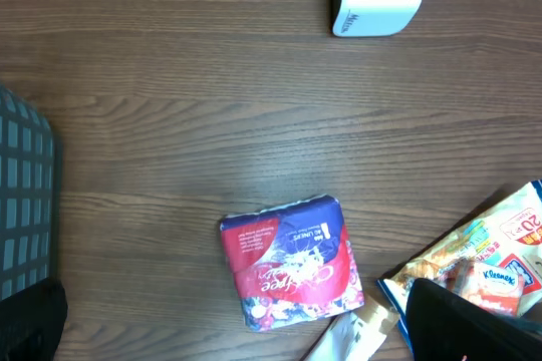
Q: Not the length, the width: how wide is the snack bag at 286,244? Tell me briefly.
A: The true width of the snack bag at 286,244 is 5.1in.
Q: What depth does the camera see the snack bag at 286,244 at? Answer in a sentence.
A: By my estimate, the snack bag at 286,244 is 13.6in from the camera.
